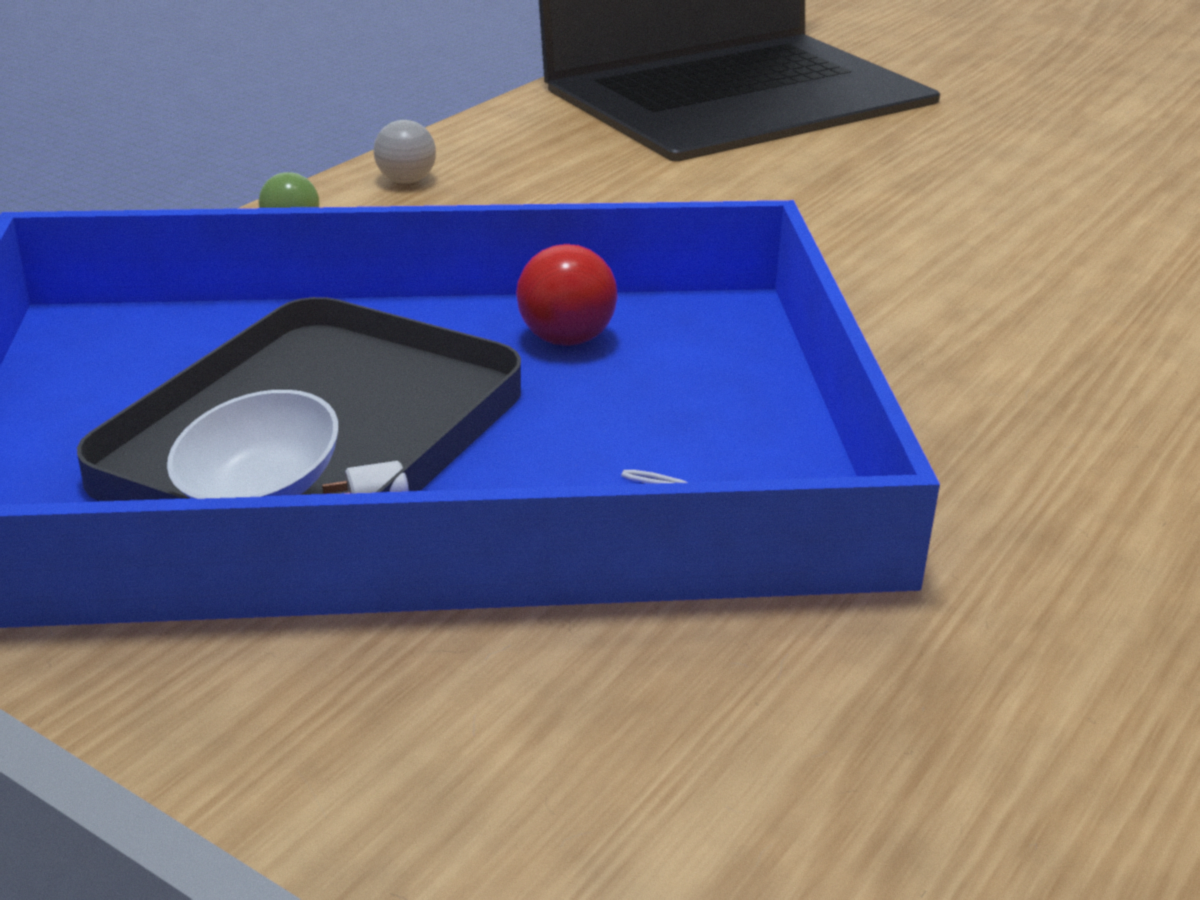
* **measured depth of the ball seen at <404, 151>:** 1.34 m
* **relative depth the laptop seen at <710, 72> wrt the bowl seen at <255, 446>:** 0.70 m
* **the spot at <195, 73> z distance from camera:** 4.19 m
* **the laptop seen at <710, 72> to the ball seen at <404, 151> straight line:** 0.43 m
